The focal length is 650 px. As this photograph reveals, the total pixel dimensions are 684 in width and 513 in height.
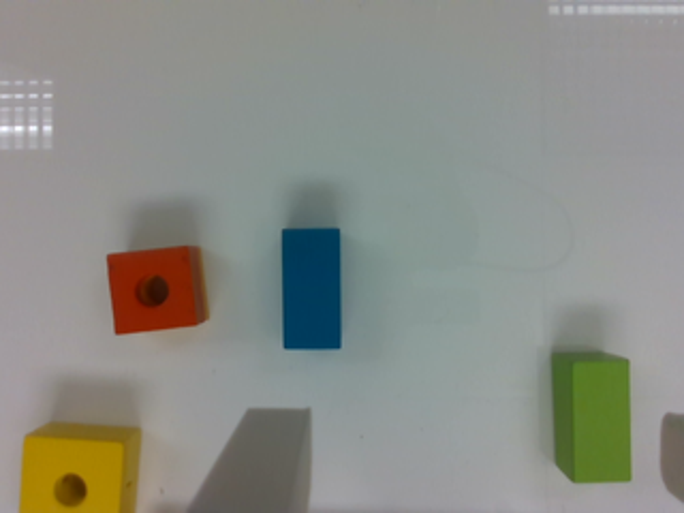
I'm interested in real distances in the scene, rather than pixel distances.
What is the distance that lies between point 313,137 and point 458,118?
0.078m

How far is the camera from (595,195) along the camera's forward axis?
0.346m

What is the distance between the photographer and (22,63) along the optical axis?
35.0 centimetres

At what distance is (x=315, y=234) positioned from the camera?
321 millimetres

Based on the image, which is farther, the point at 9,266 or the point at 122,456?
the point at 9,266

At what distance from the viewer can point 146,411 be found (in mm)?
349

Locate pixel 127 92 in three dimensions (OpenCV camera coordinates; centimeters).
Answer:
(-11.5, -8.6, 34.9)

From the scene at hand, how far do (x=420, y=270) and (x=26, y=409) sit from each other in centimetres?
22.1

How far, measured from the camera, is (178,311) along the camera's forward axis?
1.054 feet

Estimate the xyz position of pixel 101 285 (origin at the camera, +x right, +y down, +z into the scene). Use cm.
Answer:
(-12.9, 1.6, 34.9)

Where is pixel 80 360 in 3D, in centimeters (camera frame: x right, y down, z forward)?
(-14.0, 5.6, 35.0)

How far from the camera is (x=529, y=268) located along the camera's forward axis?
34.7cm

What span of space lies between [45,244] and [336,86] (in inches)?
6.90

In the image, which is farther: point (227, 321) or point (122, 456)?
point (227, 321)

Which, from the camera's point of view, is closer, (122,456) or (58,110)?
(122,456)

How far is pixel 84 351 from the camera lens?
34.9 centimetres

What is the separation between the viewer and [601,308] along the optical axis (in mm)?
346

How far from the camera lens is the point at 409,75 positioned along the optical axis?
0.348m

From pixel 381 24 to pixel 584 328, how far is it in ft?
0.631

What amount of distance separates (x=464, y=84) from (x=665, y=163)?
4.44 inches

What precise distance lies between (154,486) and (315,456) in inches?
3.39
